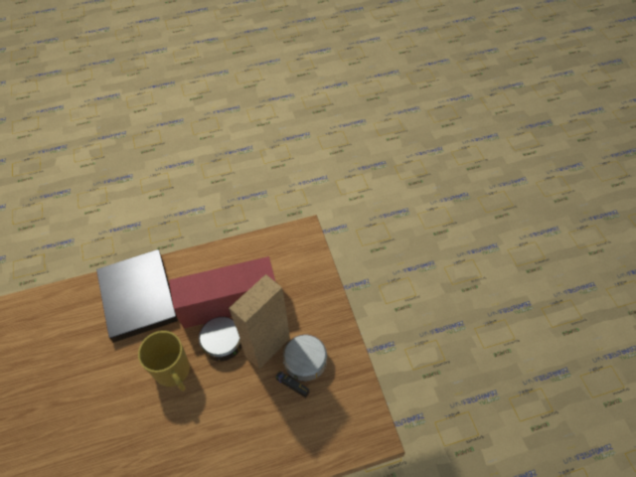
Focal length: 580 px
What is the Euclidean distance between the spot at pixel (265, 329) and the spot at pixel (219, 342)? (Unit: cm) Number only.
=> 13.9
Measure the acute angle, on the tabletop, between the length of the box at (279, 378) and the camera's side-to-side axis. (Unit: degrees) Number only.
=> 32
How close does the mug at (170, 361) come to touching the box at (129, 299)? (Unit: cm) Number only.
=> 5.9
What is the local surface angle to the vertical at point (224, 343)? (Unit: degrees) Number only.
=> 90
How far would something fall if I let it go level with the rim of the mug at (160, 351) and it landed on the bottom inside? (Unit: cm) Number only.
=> 8.9
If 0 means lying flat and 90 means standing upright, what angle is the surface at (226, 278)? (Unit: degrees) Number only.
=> 0
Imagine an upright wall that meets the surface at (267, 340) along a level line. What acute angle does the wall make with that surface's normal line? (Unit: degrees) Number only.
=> 90
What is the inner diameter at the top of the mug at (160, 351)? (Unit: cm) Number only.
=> 7.5
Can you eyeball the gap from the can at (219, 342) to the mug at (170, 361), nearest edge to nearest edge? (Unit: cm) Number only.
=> 3.1
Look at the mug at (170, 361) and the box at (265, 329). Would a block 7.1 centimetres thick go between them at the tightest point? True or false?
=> True.
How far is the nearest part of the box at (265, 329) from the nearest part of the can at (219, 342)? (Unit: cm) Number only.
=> 1.4
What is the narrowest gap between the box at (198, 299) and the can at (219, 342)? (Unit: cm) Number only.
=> 0.8
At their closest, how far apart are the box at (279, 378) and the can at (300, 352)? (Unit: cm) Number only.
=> 0.7
